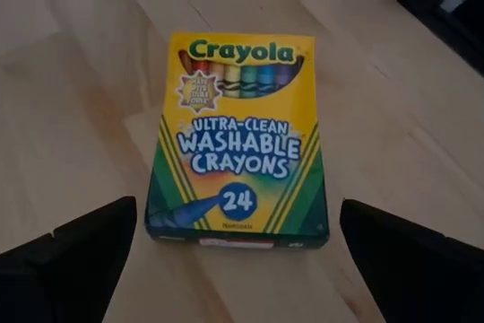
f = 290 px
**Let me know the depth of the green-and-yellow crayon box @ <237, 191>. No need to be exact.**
about 11 centimetres

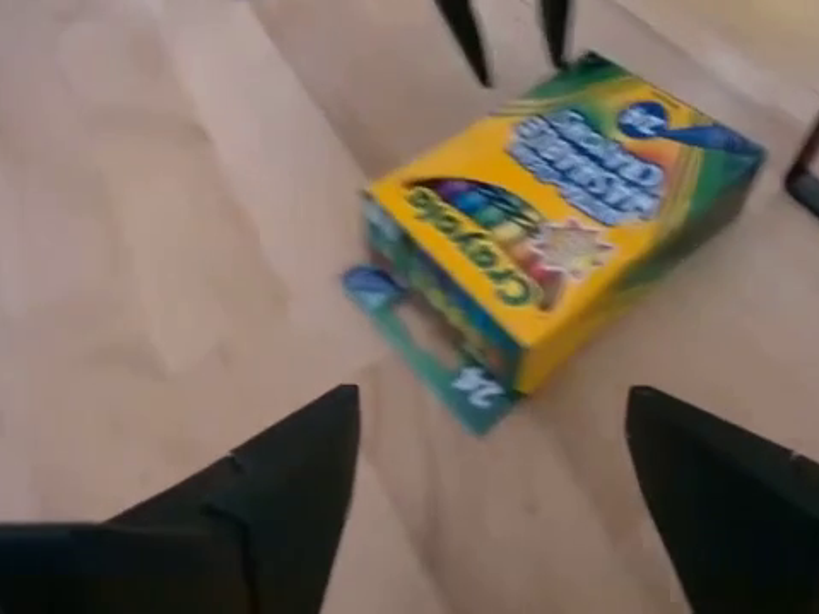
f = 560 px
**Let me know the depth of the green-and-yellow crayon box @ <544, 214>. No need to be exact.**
about 17 centimetres

